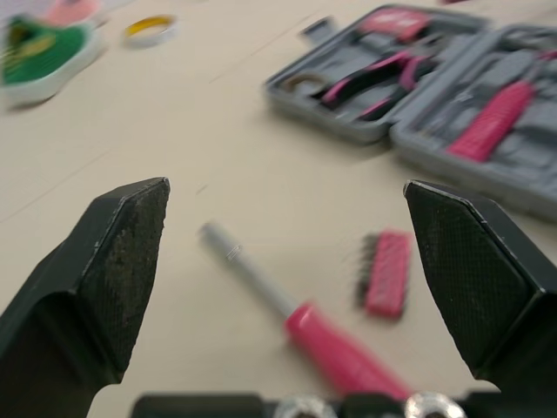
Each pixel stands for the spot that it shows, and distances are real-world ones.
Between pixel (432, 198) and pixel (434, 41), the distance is 0.292 m.
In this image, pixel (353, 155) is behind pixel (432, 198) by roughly 0.149 m.
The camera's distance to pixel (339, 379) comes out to 0.132 m.
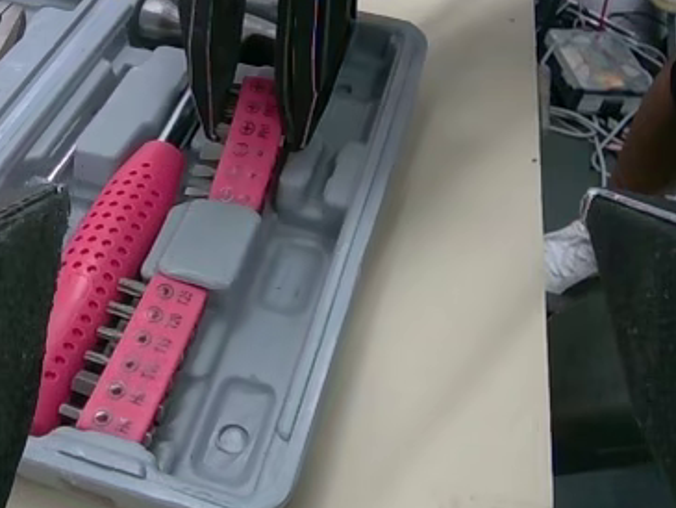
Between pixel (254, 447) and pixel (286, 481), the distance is 0.013 m.
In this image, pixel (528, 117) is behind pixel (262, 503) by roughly 0.119 m.
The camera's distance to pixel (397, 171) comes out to 0.244 m.
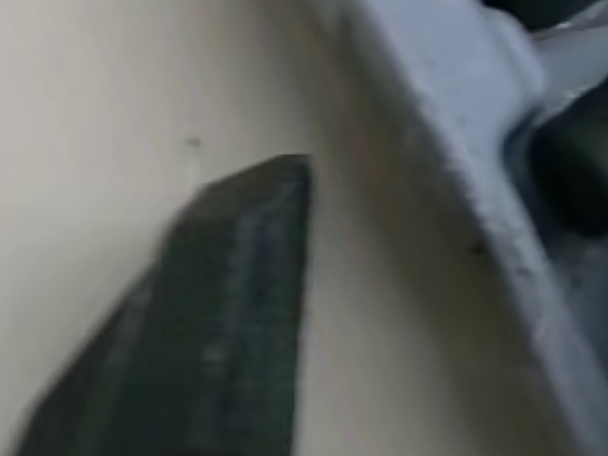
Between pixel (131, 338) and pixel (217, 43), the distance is 0.047 m.
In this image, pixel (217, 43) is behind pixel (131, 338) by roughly 0.038 m.
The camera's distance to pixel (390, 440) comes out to 0.100 m.
